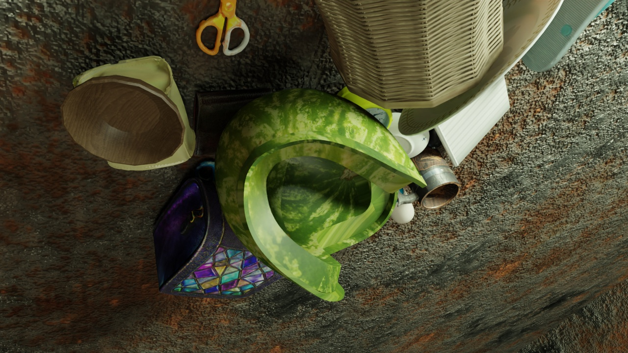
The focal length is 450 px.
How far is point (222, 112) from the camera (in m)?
0.602
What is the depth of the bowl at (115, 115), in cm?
46.1
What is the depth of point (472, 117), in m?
0.717
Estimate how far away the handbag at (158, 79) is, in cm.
53.2
